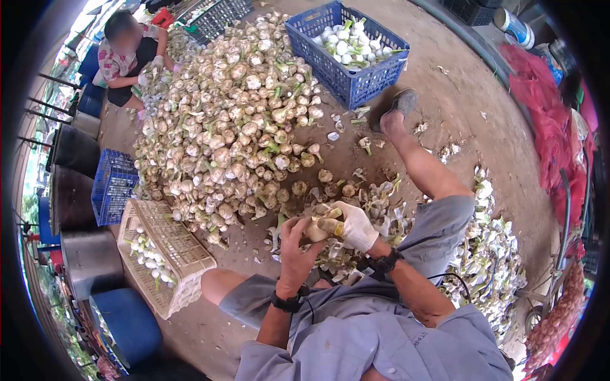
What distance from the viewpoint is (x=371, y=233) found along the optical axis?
0.367 m

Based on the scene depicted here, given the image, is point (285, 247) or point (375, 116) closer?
point (285, 247)

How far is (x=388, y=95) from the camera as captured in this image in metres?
0.723

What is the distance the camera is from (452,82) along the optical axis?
68.7cm

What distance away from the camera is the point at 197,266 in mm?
708

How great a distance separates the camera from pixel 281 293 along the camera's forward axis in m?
0.370

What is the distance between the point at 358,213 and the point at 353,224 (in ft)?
0.088

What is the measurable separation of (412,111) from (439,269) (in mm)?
676

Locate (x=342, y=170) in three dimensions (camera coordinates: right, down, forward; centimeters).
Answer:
(12.9, -9.8, 75.2)

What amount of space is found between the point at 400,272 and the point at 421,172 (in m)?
0.304

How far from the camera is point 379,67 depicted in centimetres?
52.1

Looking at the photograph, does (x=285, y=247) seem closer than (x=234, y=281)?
Yes

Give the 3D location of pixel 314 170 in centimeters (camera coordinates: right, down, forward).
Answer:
(2.1, -9.8, 76.8)

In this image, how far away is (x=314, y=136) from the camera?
2.532 feet

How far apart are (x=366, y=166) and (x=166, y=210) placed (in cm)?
101.3

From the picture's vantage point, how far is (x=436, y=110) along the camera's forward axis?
69.3cm

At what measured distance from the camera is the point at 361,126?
2.437 feet

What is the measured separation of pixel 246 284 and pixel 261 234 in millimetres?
321

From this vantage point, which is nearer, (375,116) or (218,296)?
(218,296)

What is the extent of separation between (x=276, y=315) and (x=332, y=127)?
0.693 meters

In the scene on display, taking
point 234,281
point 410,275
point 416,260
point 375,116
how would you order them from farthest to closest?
point 375,116
point 234,281
point 416,260
point 410,275

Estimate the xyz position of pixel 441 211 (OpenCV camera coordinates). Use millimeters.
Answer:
(326, 38, 401)

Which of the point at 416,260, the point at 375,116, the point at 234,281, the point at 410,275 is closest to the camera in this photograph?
the point at 410,275
